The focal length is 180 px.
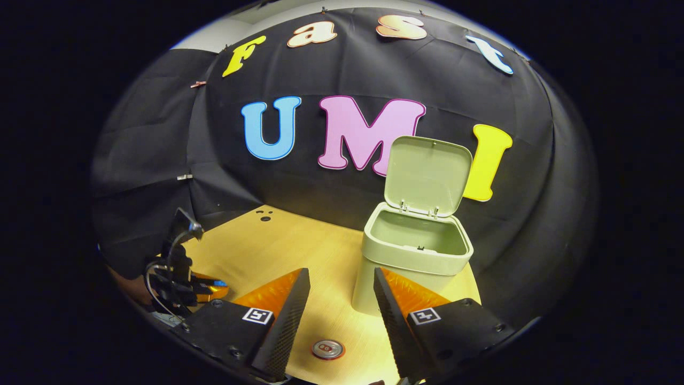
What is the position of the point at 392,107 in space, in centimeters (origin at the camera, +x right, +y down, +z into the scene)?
(15.4, -31.6, 44.4)

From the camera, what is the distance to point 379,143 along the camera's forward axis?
513 mm

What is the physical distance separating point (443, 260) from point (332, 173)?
50.8 centimetres

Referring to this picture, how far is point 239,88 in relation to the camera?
0.53m

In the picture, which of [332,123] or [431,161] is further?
[332,123]

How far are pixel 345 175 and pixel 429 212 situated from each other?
0.34m

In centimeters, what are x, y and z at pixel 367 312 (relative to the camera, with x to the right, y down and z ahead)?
(6.0, 30.7, 32.3)

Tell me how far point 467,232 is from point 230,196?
120.8 centimetres

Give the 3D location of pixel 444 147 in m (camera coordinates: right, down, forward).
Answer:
(0.217, -0.122, 0.305)

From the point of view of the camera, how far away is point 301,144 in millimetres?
612

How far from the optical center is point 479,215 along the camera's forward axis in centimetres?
49.4

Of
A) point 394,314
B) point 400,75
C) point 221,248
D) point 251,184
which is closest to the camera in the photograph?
point 394,314

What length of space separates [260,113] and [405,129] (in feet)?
1.87

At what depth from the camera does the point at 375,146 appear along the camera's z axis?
0.52 meters

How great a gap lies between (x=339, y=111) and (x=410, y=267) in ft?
1.75

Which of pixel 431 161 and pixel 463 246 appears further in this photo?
pixel 431 161

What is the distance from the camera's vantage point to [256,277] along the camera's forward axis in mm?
414

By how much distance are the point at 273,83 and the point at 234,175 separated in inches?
23.29

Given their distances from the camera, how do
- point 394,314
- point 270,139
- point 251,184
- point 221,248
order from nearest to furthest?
point 394,314
point 221,248
point 270,139
point 251,184

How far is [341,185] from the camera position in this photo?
2.111ft

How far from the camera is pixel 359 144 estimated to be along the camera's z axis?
536 mm

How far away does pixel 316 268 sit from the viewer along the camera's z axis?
0.49 metres

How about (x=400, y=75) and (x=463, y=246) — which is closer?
(x=463, y=246)
